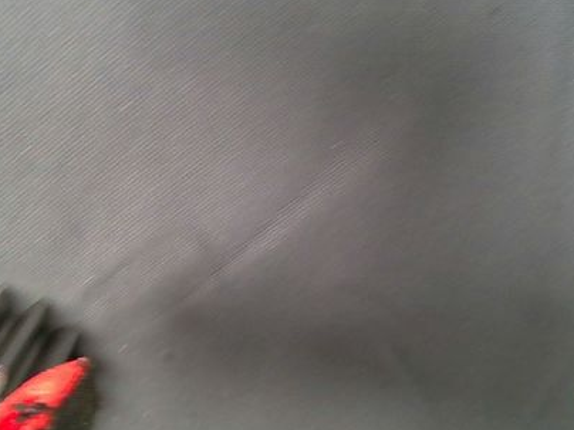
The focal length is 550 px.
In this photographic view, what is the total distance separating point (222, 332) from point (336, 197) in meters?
0.047

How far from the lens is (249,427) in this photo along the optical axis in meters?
0.157

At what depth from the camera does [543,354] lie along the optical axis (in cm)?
14.9

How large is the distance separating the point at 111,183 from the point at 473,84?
0.284 feet

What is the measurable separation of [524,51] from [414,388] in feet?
0.304

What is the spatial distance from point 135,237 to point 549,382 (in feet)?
0.402

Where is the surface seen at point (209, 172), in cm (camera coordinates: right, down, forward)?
(-1.8, -1.0, 12.8)

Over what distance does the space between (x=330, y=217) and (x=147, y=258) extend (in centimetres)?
4.7

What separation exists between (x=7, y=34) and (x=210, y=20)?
0.043 m

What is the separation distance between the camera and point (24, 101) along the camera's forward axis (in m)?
0.121

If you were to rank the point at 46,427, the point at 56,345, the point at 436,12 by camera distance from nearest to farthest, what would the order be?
the point at 46,427 < the point at 436,12 < the point at 56,345

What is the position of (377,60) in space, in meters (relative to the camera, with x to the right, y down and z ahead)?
(0.020, -0.034, 0.121)

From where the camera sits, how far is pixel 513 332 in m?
0.148

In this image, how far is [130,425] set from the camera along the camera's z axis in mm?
155

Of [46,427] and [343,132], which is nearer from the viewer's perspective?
[46,427]

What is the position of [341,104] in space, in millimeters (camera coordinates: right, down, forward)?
(12, -25, 124)

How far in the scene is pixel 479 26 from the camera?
0.390ft

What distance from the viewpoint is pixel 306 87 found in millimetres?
122

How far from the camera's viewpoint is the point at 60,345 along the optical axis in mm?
139

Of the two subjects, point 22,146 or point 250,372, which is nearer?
point 22,146

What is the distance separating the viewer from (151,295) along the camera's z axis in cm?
14.0

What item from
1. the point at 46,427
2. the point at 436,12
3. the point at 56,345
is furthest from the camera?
the point at 56,345

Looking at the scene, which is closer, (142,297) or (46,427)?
(46,427)
